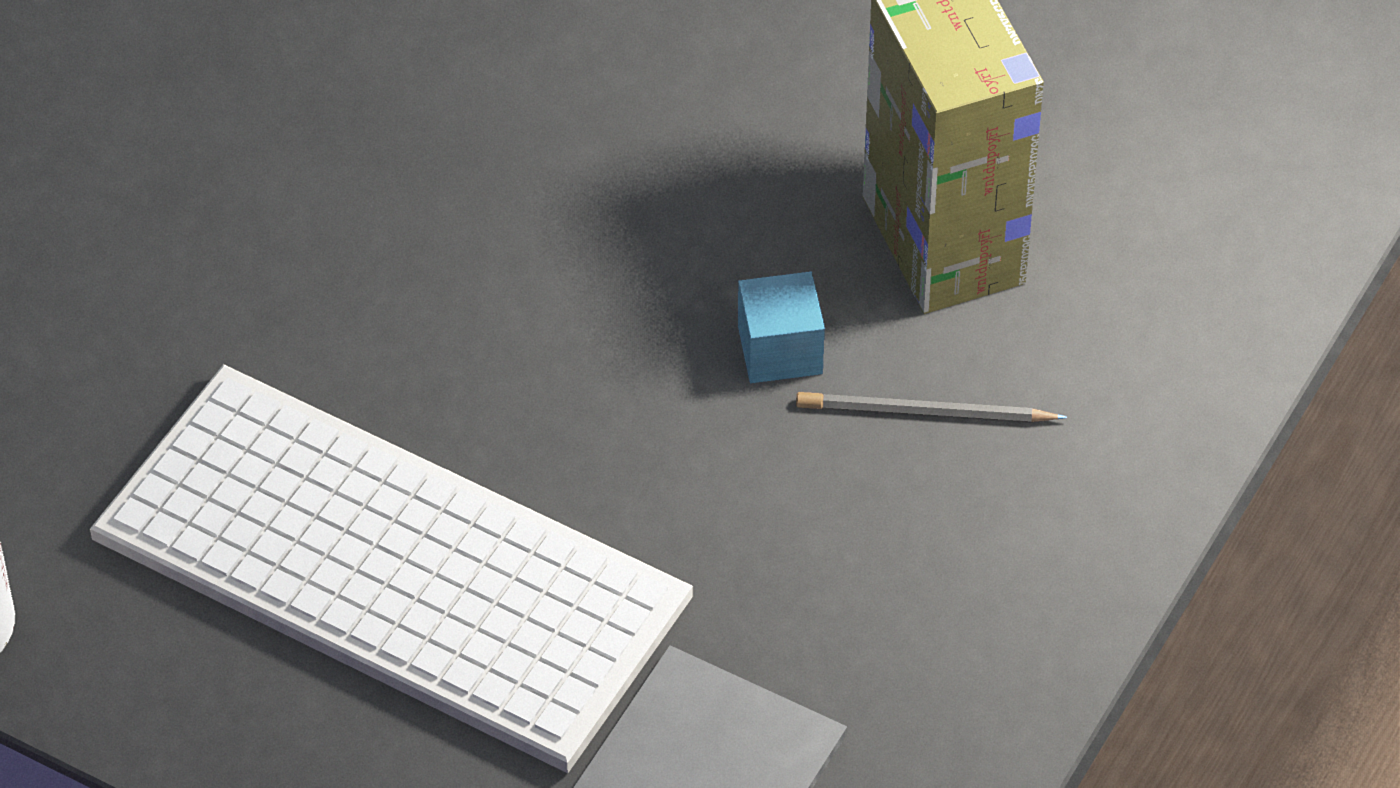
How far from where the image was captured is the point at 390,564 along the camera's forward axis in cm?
248.1

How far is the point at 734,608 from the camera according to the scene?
2.484m

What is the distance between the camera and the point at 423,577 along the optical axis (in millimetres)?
2476

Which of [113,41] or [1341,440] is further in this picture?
[1341,440]

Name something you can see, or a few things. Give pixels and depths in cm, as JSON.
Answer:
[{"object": "keyboard", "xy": [394, 566], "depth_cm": 248.0}, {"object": "cube", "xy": [780, 327], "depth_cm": 254.9}]

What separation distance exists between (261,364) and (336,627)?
7.78 inches

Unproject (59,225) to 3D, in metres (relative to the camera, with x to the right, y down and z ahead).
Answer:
(-0.366, -0.096, 2.647)

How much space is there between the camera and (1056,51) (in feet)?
8.951

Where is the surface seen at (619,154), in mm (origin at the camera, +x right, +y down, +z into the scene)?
(-47, -139, 2680)

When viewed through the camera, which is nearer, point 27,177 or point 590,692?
point 590,692

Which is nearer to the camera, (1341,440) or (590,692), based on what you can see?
(590,692)

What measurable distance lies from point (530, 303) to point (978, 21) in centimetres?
30.7

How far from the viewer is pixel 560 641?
8.040 ft

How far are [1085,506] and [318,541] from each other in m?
0.418

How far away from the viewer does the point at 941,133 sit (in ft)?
8.153

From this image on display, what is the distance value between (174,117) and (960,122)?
0.495 meters

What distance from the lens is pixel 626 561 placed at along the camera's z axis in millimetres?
2486

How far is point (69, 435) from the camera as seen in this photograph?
2.555m
